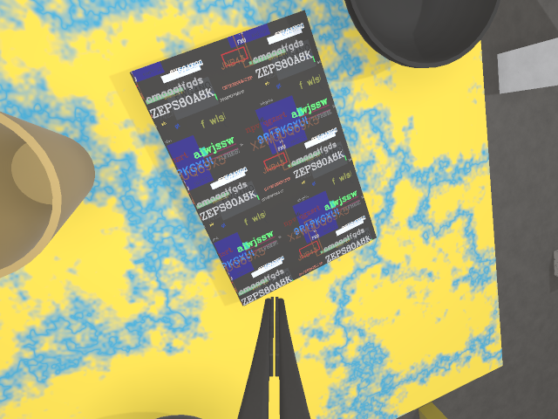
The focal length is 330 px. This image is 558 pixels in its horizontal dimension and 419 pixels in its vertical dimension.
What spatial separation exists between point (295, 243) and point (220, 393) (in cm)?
14.2

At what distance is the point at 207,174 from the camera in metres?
0.229

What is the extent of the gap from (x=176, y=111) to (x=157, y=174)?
45 mm

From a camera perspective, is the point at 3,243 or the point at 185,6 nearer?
the point at 3,243

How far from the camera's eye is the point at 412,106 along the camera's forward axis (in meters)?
0.274

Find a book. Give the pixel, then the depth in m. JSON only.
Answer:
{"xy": [260, 153], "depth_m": 0.236}

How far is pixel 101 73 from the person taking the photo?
0.684 ft

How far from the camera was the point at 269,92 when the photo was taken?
0.754ft

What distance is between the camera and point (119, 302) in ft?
0.784

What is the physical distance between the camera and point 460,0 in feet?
0.831

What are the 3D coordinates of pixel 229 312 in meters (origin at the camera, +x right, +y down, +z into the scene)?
(-0.039, 0.083, 0.264)

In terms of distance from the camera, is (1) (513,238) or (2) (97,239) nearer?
(2) (97,239)

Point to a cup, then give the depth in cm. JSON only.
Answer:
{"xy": [34, 188], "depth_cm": 20.7}

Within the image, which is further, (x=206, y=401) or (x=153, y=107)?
(x=206, y=401)

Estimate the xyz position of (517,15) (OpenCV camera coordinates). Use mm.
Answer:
(949, -772, 1317)

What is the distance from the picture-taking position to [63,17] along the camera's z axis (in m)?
0.198

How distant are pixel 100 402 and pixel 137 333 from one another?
6.0 centimetres

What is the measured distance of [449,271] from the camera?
0.320 m

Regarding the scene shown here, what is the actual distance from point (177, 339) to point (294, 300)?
9.7 centimetres
